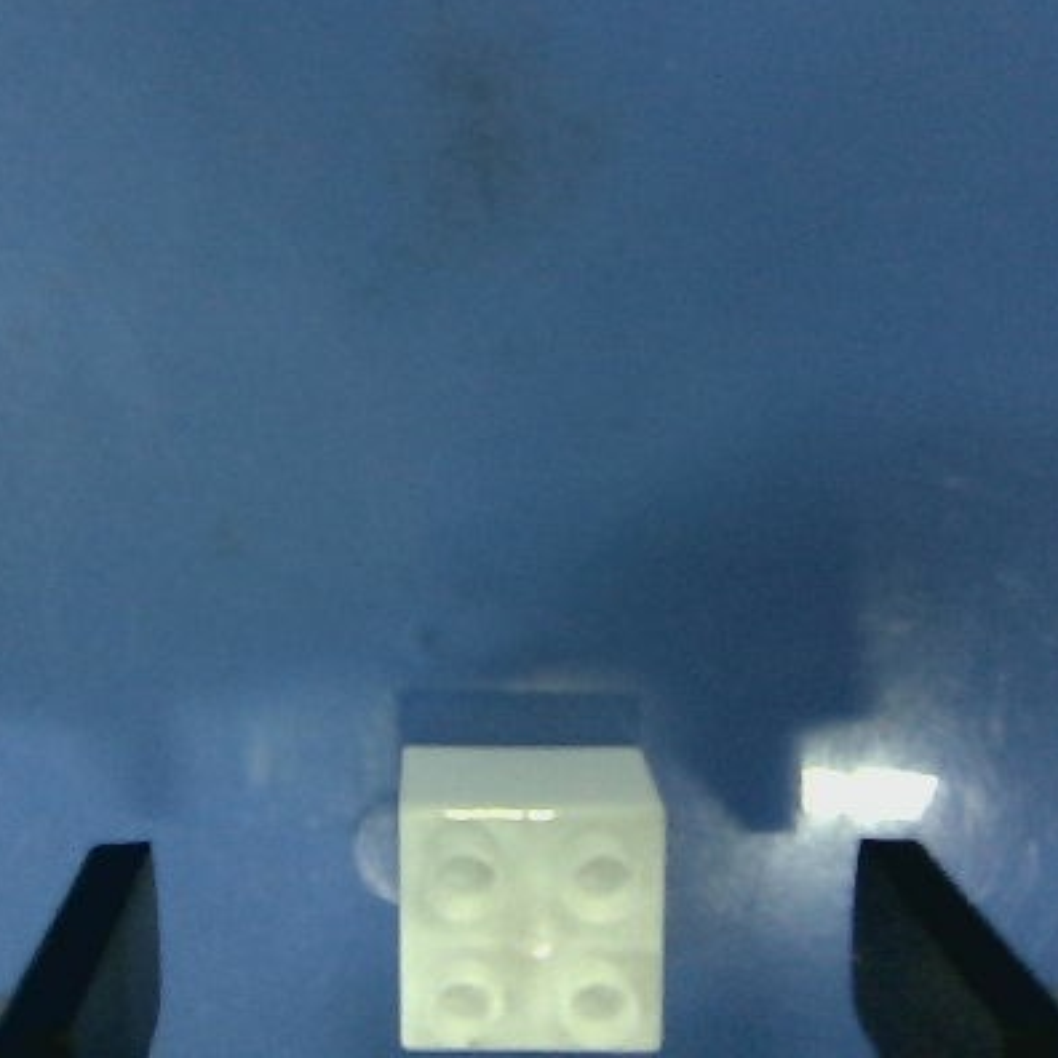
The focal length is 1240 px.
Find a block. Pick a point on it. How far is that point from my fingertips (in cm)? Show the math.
Where the fingertips would meet: at (511, 866), depth ≈ 16.0 cm
Block: at (530, 845), depth ≈ 15.2 cm
Ahead = object depth − fingertip depth = 15.2 − 16.0 = -0.8 cm
Right of the fingertips ≈ 0.2 cm
Down from the fingertips ≈ -0.6 cm
Straight-line distance = √(ahead² + right² + down²) = √((-0.8)² + 0.2² + (-0.6)²) = 1.0 cm
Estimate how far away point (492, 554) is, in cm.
16.7
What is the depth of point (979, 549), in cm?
16.4
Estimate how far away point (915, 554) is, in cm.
16.5
